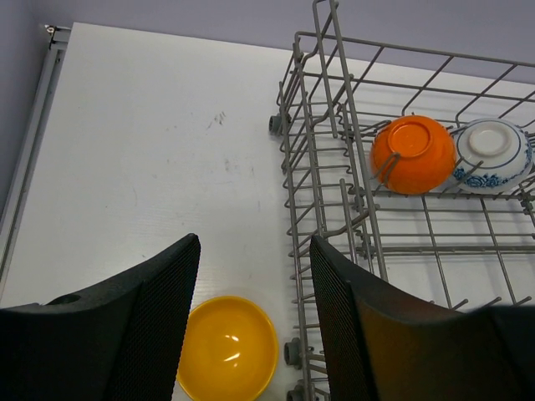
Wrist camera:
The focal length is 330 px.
- how far forward along the tool axis is the orange bowl at [422, 146] relative to the finger tips
Tell me briefly.
- Close to 0.246 m.
- What's the depth of the yellow bowl at [229, 357] in this frame? Answer in a sentence.
- It's 0.377 m away.
- How far are the tips of the gripper jaws from the rack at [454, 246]? Tell me briefly.
- Around 0.444 m, I'd say.
- Estimate depth: the blue floral bowl at [495, 152]. Answer in a sentence.
- The camera is 0.439 m from the blue floral bowl at [495, 152].
- Where is the yellow bowl at [229, 357] left-right relative to the gripper fingers, and how far? Tell me briefly.
- About 0.037 m left.
